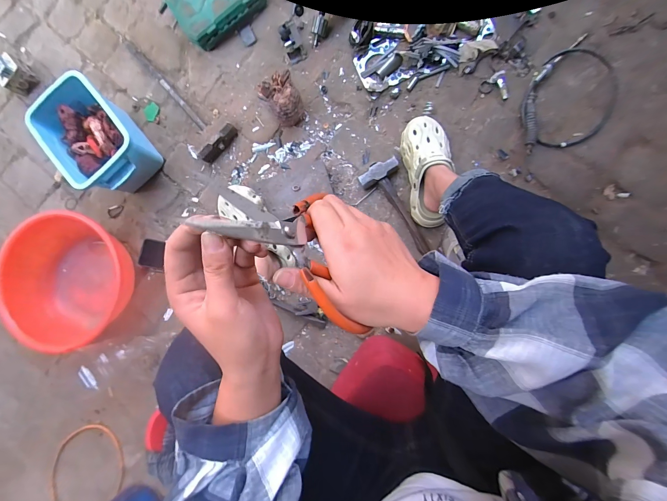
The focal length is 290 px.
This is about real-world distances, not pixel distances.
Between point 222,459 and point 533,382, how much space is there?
0.260 meters

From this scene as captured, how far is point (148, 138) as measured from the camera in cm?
82.0

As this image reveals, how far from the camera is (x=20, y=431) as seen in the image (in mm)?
883

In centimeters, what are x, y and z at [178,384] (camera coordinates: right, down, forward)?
(-16.0, 13.9, 30.0)

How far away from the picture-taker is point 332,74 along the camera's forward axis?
29.59 inches

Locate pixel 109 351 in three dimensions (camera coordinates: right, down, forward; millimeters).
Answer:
(-556, 252, 720)

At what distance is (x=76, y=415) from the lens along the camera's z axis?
0.857 meters

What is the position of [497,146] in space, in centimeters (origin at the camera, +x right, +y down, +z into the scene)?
(38.6, -24.5, 68.2)

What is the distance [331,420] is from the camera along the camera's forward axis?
1.333 feet

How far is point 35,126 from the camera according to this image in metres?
0.710

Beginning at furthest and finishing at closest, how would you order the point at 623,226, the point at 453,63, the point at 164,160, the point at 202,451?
the point at 164,160 → the point at 453,63 → the point at 623,226 → the point at 202,451

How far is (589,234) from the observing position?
26.4cm

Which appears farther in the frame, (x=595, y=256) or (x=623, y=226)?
(x=623, y=226)

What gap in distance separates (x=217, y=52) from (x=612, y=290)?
97.2 cm

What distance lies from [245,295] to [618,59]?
2.921ft

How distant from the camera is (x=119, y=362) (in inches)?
29.07

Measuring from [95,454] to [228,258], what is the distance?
3.509 feet

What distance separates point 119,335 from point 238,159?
0.551m

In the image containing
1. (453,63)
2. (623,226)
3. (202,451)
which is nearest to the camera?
(202,451)

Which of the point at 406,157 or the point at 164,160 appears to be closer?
the point at 406,157

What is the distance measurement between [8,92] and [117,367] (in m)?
0.889

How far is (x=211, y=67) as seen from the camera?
80.3 centimetres

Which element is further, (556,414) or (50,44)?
(50,44)
